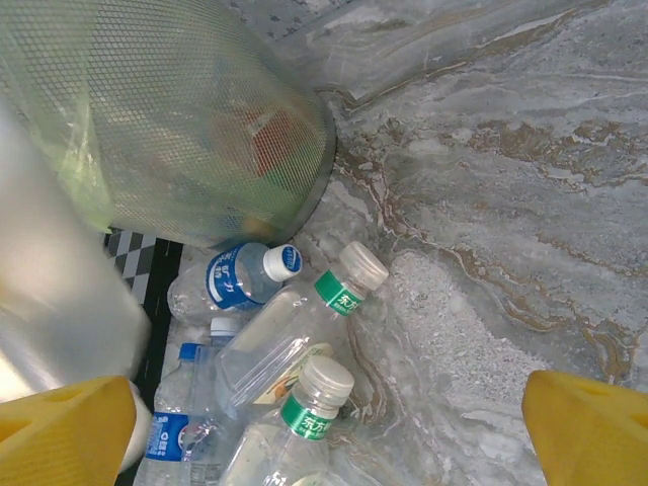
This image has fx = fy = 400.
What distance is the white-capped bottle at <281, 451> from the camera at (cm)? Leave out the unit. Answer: 28.3
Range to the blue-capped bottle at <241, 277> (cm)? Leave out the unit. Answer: 35.9
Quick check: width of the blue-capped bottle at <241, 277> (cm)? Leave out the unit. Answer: 5.9
